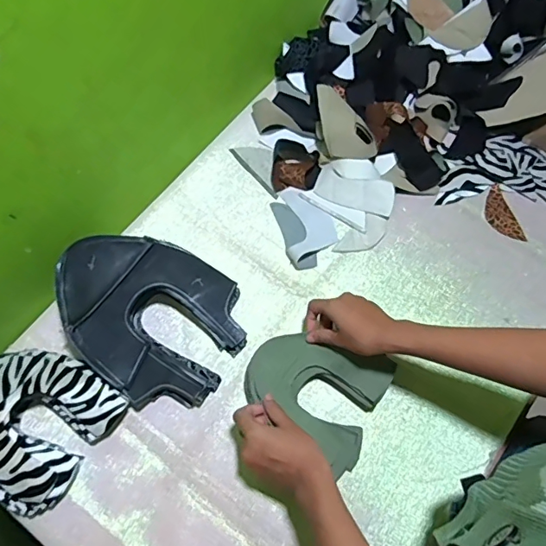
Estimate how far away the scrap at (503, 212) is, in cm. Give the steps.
Opposite edges: (493, 186), (522, 241)
Real span ≈ 9.4 cm
Span in pixels = √((522 − 493)² + (241 − 186)²) = 62 px
Focal length ≈ 490 px
Depth = focal length × real span ÷ span in pixels = 490 × 9.4 ÷ 62 = 74.3 cm
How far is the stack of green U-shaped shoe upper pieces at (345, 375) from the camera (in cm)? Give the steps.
Opposite edges: (253, 354), (375, 407)
Real span ≈ 17.0 cm
Span in pixels = √((375 − 253)² + (407 − 354)²) = 133 px
Depth = focal length × real span ÷ span in pixels = 490 × 17.0 ÷ 133 = 62.6 cm
